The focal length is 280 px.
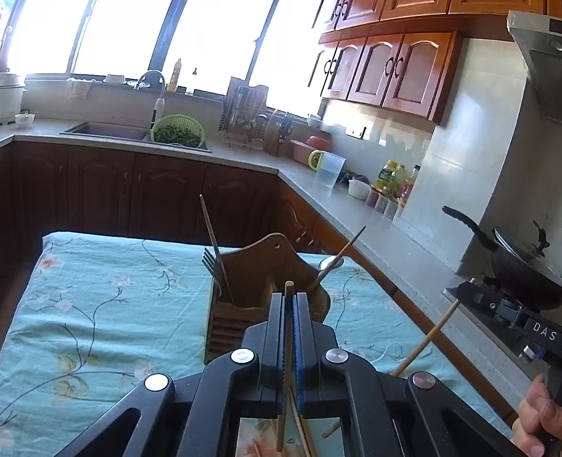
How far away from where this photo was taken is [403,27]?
1034mm

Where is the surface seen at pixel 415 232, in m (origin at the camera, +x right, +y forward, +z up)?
(0.557, 1.091, -0.017)

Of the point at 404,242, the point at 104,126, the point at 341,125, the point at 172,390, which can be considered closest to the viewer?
the point at 172,390

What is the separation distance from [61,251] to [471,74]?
142.0cm

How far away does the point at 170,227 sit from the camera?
4.614ft

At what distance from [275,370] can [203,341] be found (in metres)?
0.373

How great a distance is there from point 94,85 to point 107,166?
0.776 meters

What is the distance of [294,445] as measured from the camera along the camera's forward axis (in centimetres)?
27.8

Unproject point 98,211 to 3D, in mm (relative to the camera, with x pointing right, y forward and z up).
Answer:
(-919, 1219, 88)

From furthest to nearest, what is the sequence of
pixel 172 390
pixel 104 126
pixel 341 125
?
pixel 341 125, pixel 104 126, pixel 172 390

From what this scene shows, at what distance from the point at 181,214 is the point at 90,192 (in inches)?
19.76

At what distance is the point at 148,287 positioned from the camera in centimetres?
46.9

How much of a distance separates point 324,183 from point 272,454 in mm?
1372

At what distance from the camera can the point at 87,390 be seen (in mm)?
249

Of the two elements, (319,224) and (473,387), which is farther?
(319,224)

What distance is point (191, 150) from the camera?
1.334 m

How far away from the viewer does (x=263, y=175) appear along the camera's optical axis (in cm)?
147.9

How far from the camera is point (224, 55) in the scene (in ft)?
5.291

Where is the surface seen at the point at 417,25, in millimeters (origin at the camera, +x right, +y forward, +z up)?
(615, 940, 936)

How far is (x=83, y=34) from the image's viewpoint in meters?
1.193

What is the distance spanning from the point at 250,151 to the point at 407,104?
0.995 metres

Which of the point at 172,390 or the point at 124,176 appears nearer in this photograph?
the point at 172,390

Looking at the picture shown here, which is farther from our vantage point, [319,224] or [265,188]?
[265,188]
